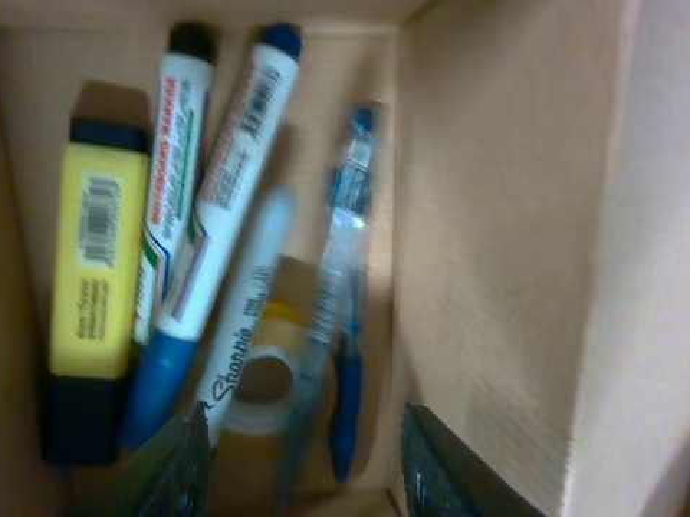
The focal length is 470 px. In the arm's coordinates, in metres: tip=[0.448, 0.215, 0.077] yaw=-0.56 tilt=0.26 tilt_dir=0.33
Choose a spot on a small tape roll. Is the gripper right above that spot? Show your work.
Small tape roll: pixel (262, 381)
Going straight down, the gripper lands at: (274, 310)
Error right in the image ≈ -0.004 m
Error up in the image ≈ -0.029 m
Image right, in the arm's axes = (cos(yaw), sin(yaw)) = (cos(-0.56), sin(-0.56)) = (0.847, -0.531)
Image up, in the arm's axes = (-sin(yaw), cos(yaw)) = (0.531, 0.847)
Move = error right × image right + error up × image up = -0.004 × (0.847, -0.531) + (-0.029) × (0.531, 0.847) = (-0.019, -0.022) m
Goal = tip + move = (0.448, 0.215) + (-0.019, -0.022) = (0.429, 0.193) m
Length of the move = √((-0.019)² + (-0.022)²) = 0.029 m
Lined up (within 0.02 m)? 0.029 ≥ 0.02, so no
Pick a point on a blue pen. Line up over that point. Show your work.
Blue pen: pixel (342, 286)
Going straight down, the gripper lands at: (274, 310)
Error right in the image ≈ 0.027 m
Error up in the image ≈ 0.006 m
Image right, in the arm's axes = (cos(yaw), sin(yaw)) = (cos(-0.56), sin(-0.56)) = (0.847, -0.531)
Image up, in the arm's axes = (-sin(yaw), cos(yaw)) = (0.531, 0.847)
Move = error right × image right + error up × image up = 0.027 × (0.847, -0.531) + 0.006 × (0.531, 0.847) = (0.026, -0.009) m
Goal = tip + move = (0.448, 0.215) + (0.026, -0.009) = (0.474, 0.206) m
Length of the move = √(0.026² + (-0.009)²) = 0.028 m
Lined up to begin with (within 0.02 m)? 0.028 ≥ 0.02, so no
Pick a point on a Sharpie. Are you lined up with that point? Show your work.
Sharpie: pixel (240, 345)
Going straight down, the gripper lands at: (274, 310)
Error right in the image ≈ -0.012 m
Error up in the image ≈ -0.007 m
Image right, in the arm's axes = (cos(yaw), sin(yaw)) = (cos(-0.56), sin(-0.56)) = (0.847, -0.531)
Image up, in the arm's axes = (-sin(yaw), cos(yaw)) = (0.531, 0.847)
Move = error right × image right + error up × image up = -0.012 × (0.847, -0.531) + (-0.007) × (0.531, 0.847) = (-0.014, 0.000) m
Goal = tip + move = (0.448, 0.215) + (-0.014, 0.000) = (0.434, 0.215) m
Length of the move = √((-0.014)² + 0.000²) = 0.014 m
Lined up (within 0.02 m)? 0.014 < 0.02, so yes
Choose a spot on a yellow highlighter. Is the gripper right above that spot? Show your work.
Yellow highlighter: pixel (98, 273)
Going straight down, the gripper lands at: (274, 310)
Error right in the image ≈ -0.056 m
Error up in the image ≈ 0.017 m
Image right, in the arm's axes = (cos(yaw), sin(yaw)) = (cos(-0.56), sin(-0.56)) = (0.847, -0.531)
Image up, in the arm's axes = (-sin(yaw), cos(yaw)) = (0.531, 0.847)
Move = error right × image right + error up × image up = -0.056 × (0.847, -0.531) + 0.017 × (0.531, 0.847) = (-0.038, 0.044) m
Goal = tip + move = (0.448, 0.215) + (-0.038, 0.044) = (0.410, 0.259) m
Length of the move = √((-0.038)² + 0.044²) = 0.058 m
Lined up (within 0.02 m)? 0.058 ≥ 0.02, so no
